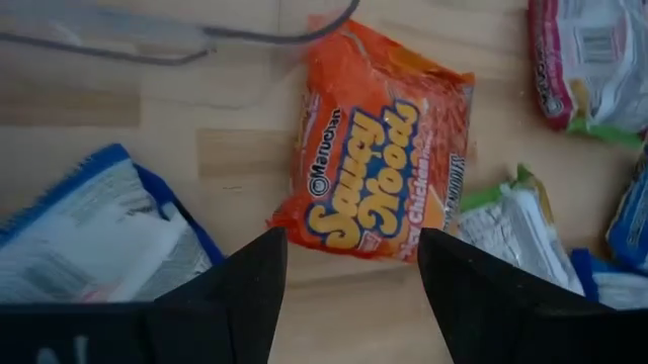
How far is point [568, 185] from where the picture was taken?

28.4 cm

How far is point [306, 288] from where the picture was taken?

20.1 cm

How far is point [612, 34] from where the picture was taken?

24.3 cm

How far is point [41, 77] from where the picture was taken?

15.8 cm

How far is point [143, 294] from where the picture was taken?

14.4 cm

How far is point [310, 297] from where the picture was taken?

20.2 cm

